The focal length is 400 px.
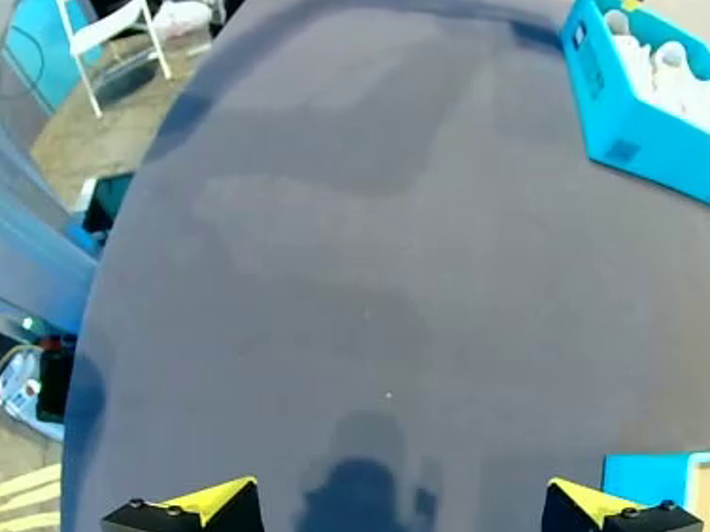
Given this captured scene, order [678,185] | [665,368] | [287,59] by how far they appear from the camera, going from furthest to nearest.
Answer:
[287,59], [678,185], [665,368]

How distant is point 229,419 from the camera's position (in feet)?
1.225

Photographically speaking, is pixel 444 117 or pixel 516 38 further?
pixel 516 38

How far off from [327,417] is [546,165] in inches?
16.79

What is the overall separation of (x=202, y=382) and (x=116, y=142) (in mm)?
1762

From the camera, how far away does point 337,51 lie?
0.601m

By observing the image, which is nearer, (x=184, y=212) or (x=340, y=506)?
(x=340, y=506)

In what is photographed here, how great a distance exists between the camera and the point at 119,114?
5.633ft

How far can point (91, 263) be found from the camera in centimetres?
76.3

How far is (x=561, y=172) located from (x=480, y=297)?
0.232 m

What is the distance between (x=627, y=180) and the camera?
0.482 m

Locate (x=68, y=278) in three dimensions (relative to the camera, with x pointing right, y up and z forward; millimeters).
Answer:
(-623, 8, 704)

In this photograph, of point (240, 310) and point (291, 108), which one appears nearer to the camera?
point (240, 310)

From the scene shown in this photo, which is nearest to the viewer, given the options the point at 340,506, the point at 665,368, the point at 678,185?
the point at 340,506

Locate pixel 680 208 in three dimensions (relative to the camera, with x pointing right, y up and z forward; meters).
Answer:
(0.493, 0.118, 0.463)

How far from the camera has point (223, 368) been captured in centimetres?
39.6

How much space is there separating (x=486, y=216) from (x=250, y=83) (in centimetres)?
41.8

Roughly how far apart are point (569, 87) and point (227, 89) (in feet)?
1.825

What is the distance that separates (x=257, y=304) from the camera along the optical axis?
0.424 metres

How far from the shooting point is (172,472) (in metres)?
0.351

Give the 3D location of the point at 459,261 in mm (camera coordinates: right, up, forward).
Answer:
(116, 7, 433)

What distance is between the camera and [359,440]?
36.0 centimetres

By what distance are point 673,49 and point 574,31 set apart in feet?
0.655
